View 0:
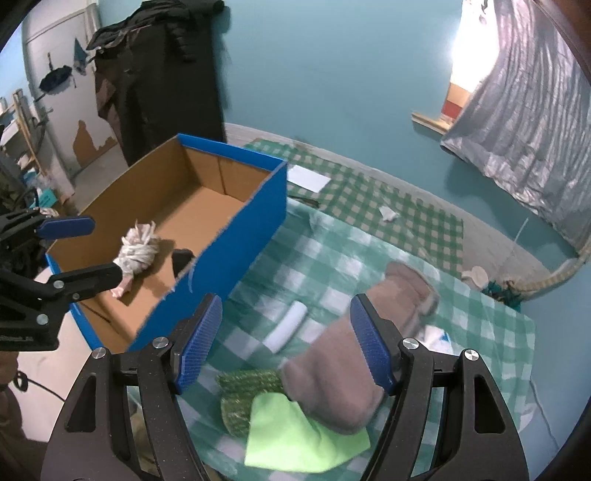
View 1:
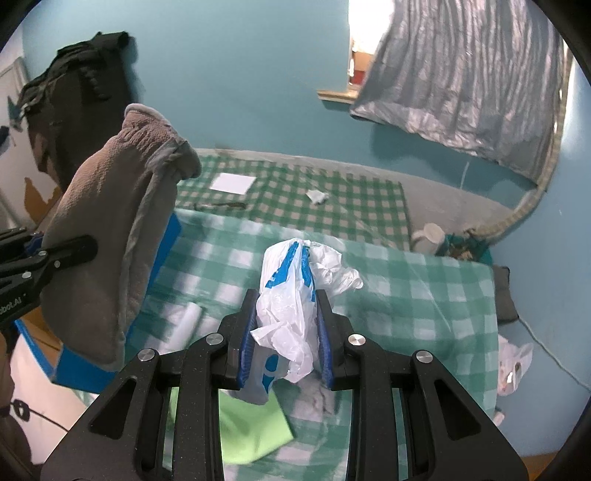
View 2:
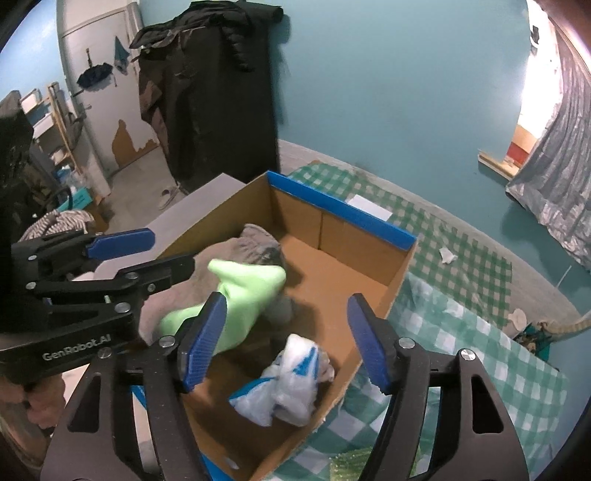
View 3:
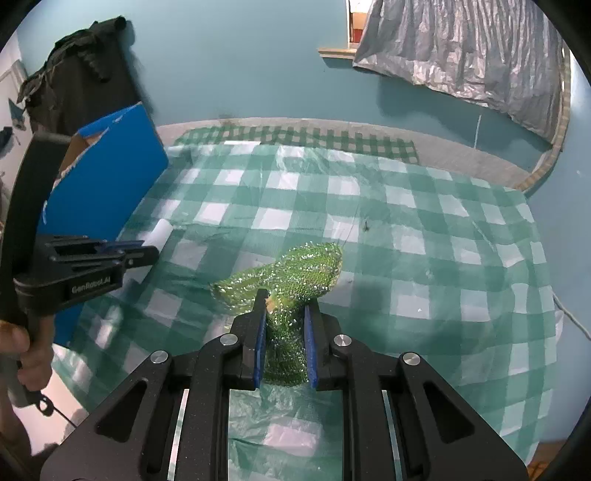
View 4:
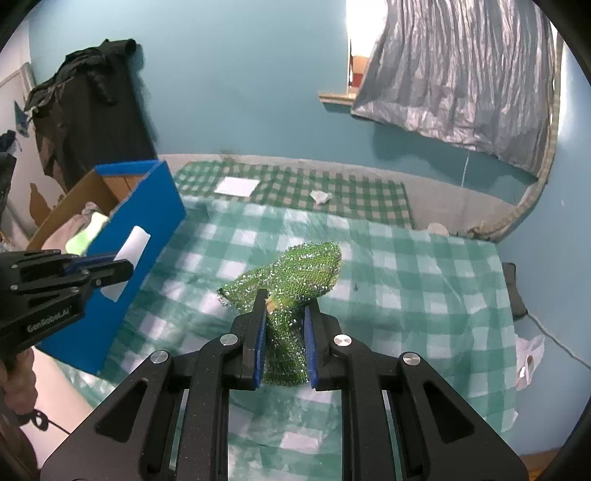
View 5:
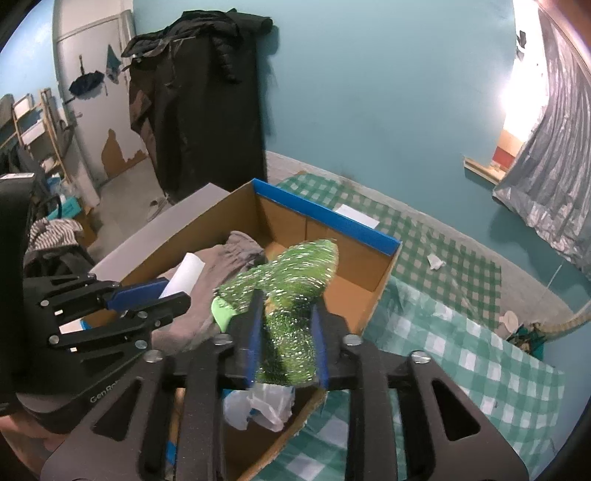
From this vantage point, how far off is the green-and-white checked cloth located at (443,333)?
25.8 cm from the camera.
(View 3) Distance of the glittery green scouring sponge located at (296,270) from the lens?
Somewhere near 11.7 cm.
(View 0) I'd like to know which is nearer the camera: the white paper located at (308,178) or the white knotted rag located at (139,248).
The white knotted rag is nearer.
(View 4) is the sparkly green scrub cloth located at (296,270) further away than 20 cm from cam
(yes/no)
No
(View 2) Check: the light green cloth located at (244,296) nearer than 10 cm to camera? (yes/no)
No
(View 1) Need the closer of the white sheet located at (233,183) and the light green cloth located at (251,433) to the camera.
The closer one is the light green cloth.
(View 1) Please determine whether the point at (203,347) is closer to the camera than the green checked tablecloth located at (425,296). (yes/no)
Yes
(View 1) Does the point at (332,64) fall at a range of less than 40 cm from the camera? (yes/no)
No
